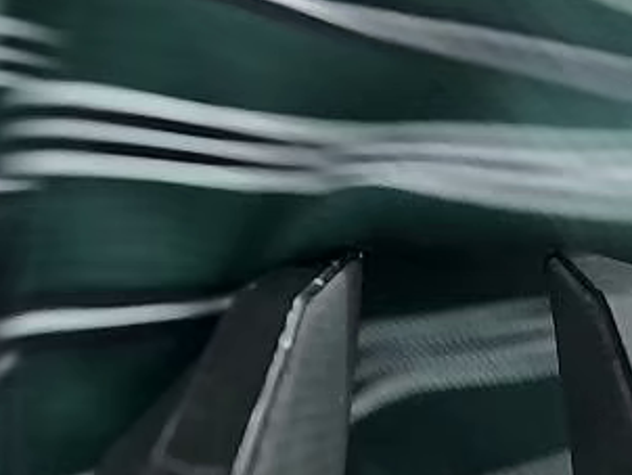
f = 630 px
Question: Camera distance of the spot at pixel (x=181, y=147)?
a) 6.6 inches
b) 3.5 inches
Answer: b) 3.5 inches

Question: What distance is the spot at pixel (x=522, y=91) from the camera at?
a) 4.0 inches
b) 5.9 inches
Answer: a) 4.0 inches

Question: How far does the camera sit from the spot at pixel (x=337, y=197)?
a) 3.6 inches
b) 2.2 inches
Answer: a) 3.6 inches

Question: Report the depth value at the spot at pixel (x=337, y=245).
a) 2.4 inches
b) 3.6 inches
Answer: b) 3.6 inches

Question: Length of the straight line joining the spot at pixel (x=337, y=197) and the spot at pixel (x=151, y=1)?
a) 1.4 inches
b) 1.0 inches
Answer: a) 1.4 inches

